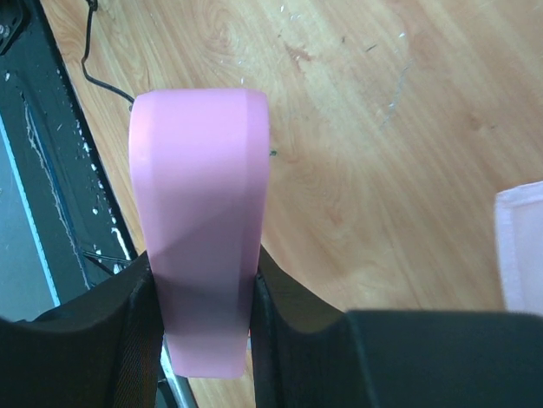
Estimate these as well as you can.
Determine whether the pink power strip at pixel column 198, row 128 is narrower than 2 inches. Reply YES or NO.
YES
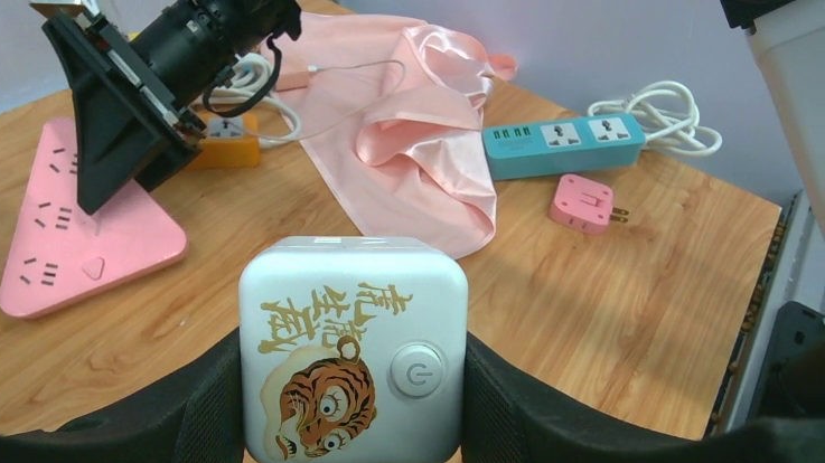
Determine whether the pink plug at pixel column 582, row 211 is narrower than 5.4 inches. Reply YES or NO.
YES
